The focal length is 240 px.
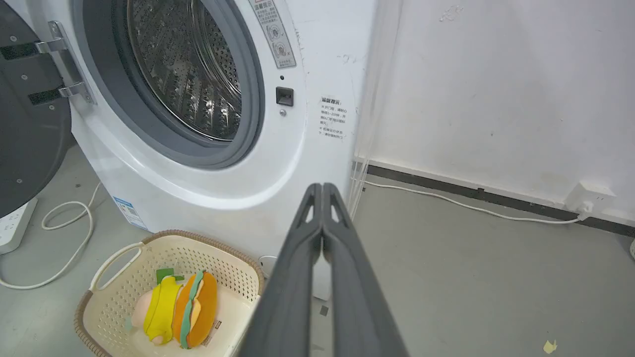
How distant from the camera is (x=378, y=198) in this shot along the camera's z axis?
0.844 meters

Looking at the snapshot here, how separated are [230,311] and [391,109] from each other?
72.3 cm

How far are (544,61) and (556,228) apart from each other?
0.532 meters

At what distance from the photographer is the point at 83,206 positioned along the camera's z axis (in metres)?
0.794

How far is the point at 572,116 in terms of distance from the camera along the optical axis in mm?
618

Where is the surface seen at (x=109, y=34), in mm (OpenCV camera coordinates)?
(-367, -278, 409)

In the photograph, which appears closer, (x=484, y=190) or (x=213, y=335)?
(x=213, y=335)

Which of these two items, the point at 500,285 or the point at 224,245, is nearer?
the point at 224,245

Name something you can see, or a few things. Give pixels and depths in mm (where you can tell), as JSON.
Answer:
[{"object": "wall", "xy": [496, 89], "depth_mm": 639}, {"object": "orange-and-green burger plush", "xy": [196, 310], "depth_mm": 483}, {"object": "yellow pink-headed doll", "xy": [158, 310], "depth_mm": 488}, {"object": "power strip", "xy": [12, 225]}]

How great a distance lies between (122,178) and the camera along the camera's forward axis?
1.844 feet

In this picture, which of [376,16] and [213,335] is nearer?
[376,16]

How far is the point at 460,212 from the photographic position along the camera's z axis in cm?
80.4

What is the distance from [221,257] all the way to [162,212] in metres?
0.192

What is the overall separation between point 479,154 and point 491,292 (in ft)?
1.329

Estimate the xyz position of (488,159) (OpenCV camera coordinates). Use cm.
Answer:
(52.8, -10.8, 74.6)

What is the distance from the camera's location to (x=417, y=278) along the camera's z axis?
2.143 feet

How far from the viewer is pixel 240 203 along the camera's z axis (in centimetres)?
46.1

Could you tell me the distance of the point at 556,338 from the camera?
0.547m
